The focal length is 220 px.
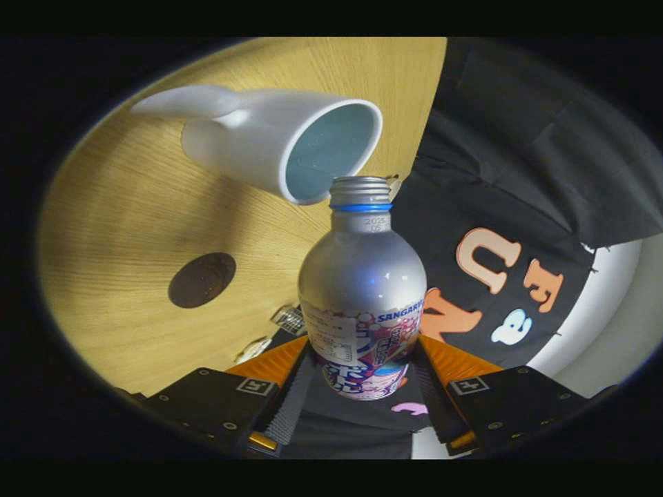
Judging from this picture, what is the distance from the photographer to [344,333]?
99 millimetres

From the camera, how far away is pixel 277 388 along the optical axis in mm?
75

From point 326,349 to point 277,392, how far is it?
4.5 cm

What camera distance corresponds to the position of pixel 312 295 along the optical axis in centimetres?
10.2

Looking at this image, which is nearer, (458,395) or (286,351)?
(458,395)

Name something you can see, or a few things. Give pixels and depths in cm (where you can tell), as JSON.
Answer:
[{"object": "dark round coaster", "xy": [202, 279]}, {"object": "bottle", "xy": [362, 290], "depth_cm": 9.1}, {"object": "white cup", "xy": [283, 141]}, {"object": "wooden table", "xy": [117, 228]}]

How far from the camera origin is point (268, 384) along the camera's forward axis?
0.074 metres

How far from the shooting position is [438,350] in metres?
0.104

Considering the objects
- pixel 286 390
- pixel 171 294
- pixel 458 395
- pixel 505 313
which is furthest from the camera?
pixel 505 313

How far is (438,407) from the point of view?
6.2 cm

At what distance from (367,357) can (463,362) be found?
5.2cm

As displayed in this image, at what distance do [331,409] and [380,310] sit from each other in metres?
0.970

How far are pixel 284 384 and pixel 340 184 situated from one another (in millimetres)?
109

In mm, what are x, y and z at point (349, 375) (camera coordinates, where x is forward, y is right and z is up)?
(113, 8, -88)

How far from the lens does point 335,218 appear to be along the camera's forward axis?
0.341 ft

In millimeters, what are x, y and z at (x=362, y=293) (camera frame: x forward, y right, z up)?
(91, 13, -21)

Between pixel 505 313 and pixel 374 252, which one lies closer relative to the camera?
pixel 374 252

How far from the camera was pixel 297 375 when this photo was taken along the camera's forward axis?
95mm
